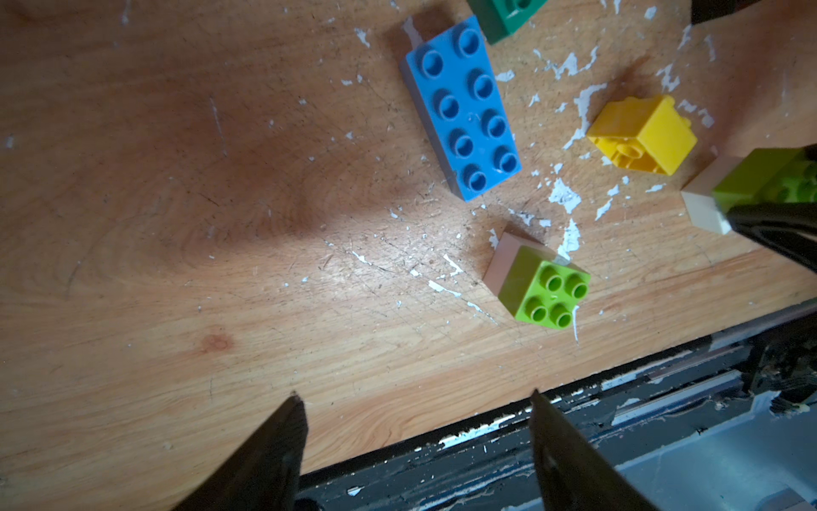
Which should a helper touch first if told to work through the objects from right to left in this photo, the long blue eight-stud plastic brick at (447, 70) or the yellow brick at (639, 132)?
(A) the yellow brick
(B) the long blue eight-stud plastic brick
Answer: A
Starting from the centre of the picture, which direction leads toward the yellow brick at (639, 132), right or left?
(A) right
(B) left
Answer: A
